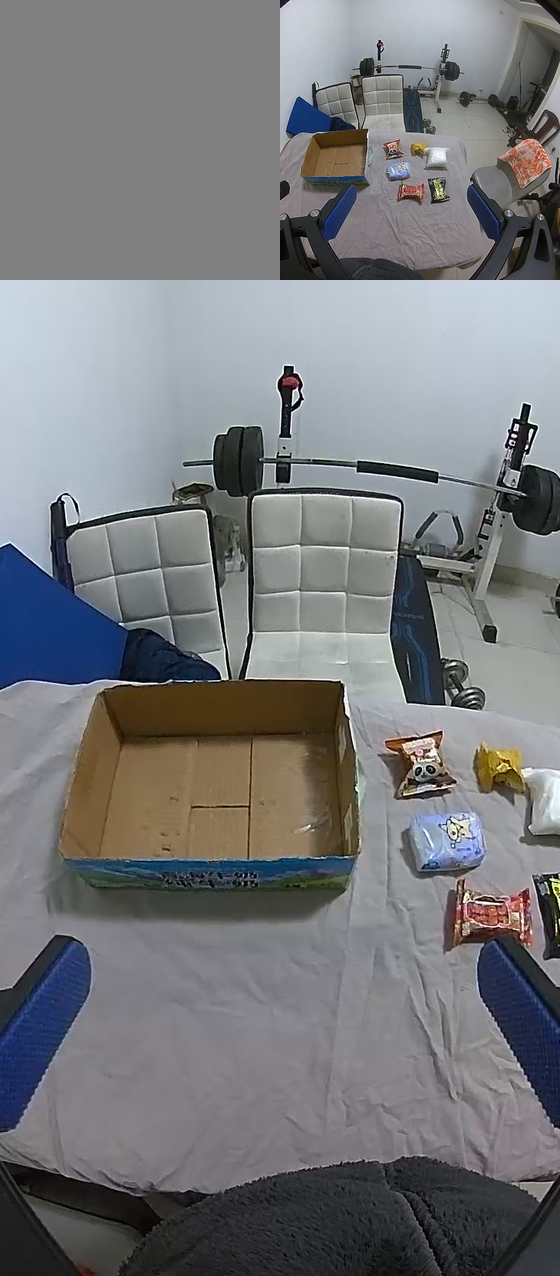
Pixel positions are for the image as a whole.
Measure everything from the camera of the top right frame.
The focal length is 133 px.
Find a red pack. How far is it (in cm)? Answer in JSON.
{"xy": [411, 191], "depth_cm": 53.2}
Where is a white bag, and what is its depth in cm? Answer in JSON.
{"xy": [437, 160], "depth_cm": 61.5}
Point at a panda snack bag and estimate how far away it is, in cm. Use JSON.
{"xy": [394, 149], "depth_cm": 65.0}
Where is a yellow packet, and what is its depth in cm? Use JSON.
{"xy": [418, 148], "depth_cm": 66.5}
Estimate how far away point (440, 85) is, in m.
2.03
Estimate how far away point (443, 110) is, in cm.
218.5
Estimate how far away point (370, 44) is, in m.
1.53
